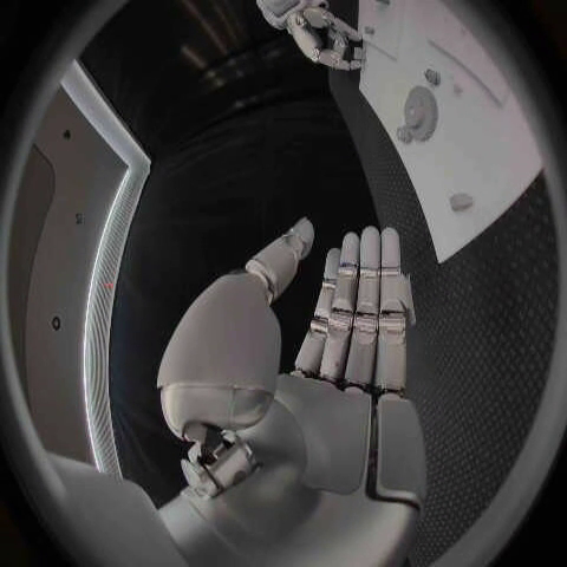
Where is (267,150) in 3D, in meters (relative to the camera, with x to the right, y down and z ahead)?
(-0.105, -0.592, 0.779)

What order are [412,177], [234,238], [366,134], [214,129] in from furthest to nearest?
1. [214,129]
2. [234,238]
3. [366,134]
4. [412,177]

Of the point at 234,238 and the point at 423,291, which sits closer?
the point at 423,291

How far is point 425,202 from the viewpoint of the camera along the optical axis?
0.551 ft

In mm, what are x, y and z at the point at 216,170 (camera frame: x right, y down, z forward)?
(-465, -603, 918)

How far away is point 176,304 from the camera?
73.0cm

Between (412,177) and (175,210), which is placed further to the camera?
(175,210)

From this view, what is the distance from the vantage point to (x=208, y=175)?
0.931 m

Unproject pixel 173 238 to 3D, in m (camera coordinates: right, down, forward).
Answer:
(-0.721, -0.232, 0.862)

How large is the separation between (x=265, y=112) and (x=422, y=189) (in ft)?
3.945

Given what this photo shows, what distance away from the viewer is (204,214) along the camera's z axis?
2.777ft

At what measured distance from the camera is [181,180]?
39.60 inches

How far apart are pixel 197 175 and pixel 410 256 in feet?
4.177

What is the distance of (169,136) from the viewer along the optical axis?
1.078 metres

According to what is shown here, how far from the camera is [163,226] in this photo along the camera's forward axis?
3.002ft

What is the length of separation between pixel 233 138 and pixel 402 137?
1154 millimetres

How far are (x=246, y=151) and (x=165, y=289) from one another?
2.709ft

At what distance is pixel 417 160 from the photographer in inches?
6.38

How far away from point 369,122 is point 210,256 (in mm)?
780

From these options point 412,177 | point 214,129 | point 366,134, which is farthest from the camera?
point 214,129

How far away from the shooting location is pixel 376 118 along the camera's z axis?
251 mm

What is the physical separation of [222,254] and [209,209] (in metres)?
0.291

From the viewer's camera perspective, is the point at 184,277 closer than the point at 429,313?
No
